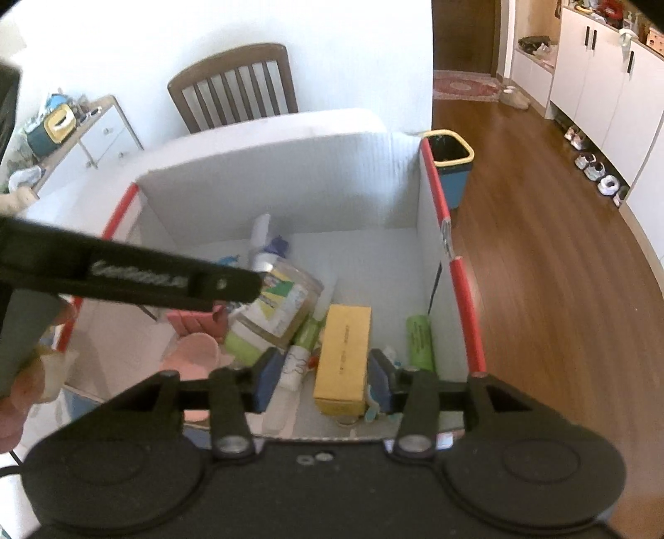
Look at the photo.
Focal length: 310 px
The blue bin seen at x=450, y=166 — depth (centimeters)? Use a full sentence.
The depth of the blue bin seen at x=450, y=166 is 102.9 cm.
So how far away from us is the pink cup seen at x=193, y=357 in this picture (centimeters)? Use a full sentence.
Relative to the camera, the pink cup seen at x=193, y=357 sits at a depth of 25.0 cm.
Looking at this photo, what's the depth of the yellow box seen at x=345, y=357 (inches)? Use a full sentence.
In camera coordinates, the yellow box seen at x=345, y=357 has a depth of 7.4 in.
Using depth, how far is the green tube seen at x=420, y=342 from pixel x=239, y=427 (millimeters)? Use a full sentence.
From the green tube seen at x=420, y=342 to pixel x=239, y=427 it is 185 mm.
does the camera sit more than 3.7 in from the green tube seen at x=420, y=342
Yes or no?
Yes
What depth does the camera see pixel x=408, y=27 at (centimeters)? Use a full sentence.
Pixel x=408, y=27 has a depth from the camera of 75.7 cm.
